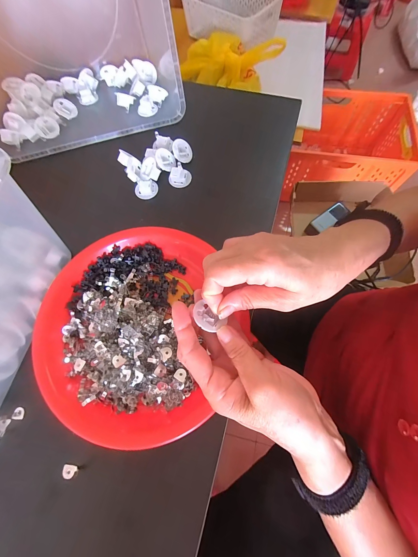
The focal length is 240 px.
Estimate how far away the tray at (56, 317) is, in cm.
26.6
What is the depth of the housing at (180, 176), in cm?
34.0
